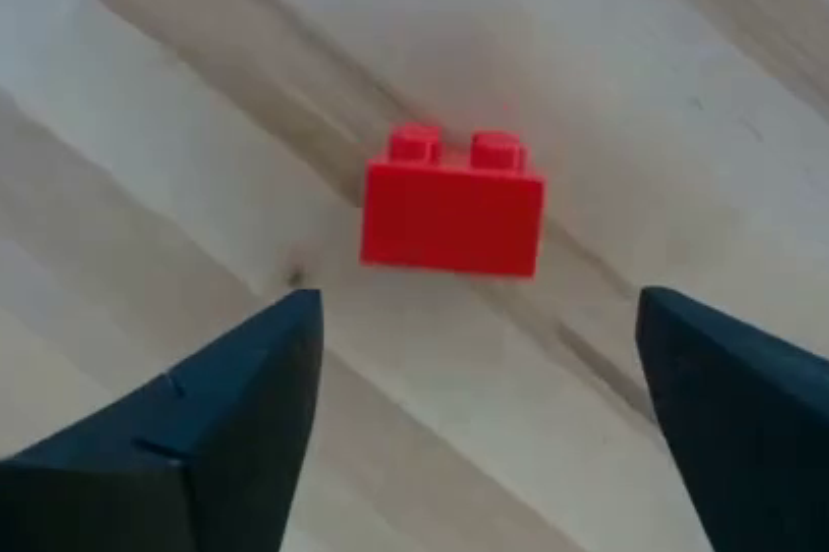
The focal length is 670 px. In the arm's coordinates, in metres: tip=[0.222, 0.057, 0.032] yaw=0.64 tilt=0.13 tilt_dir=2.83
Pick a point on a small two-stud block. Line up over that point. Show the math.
Small two-stud block: pixel (453, 212)
Where the gripper would land: (498, 296)
Offset right in the image ≈ -0.009 m
Offset up in the image ≈ 0.015 m
Image right, in the arm's axes = (cos(yaw), sin(yaw)) = (cos(0.64), sin(0.64)) = (0.802, 0.597)
Image up, in the arm's axes = (-sin(yaw), cos(yaw)) = (-0.597, 0.802)
Move = offset right · image right + offset up · image up = -0.009 · (0.802, 0.597) + 0.015 · (-0.597, 0.802) = (-0.016, 0.007) m
New position = tip + move = (0.222, 0.057) + (-0.016, 0.007) = (0.206, 0.064) m
Distance to move = √((-0.016)² + 0.007²) = 0.017 m
Lined up before moving (within 0.02 m)? 0.017 < 0.02, so yes
